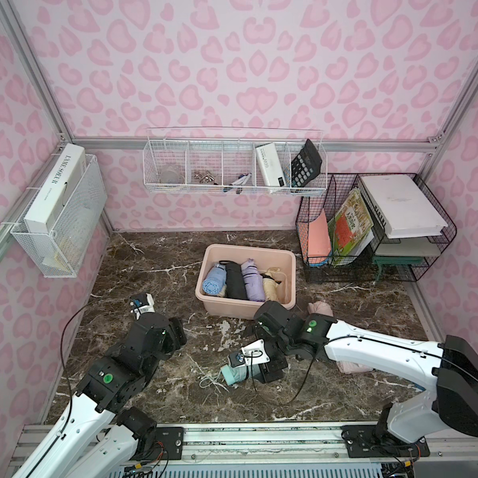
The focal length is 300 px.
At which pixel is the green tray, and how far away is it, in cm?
(388, 252), 93.9 cm
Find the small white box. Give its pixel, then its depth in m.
(271, 162), 0.932 m
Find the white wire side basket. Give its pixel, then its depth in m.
(60, 252), 0.744 m
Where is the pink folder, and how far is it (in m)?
(318, 236), 1.155 m
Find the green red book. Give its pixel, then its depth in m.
(350, 232), 1.036 m
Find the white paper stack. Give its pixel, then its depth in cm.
(402, 207), 95.9 cm
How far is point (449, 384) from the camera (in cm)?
41.5
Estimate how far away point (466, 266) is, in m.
0.905
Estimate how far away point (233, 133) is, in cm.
97.0
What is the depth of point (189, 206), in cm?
118.6
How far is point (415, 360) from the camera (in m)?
0.458
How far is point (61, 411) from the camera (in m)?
0.806
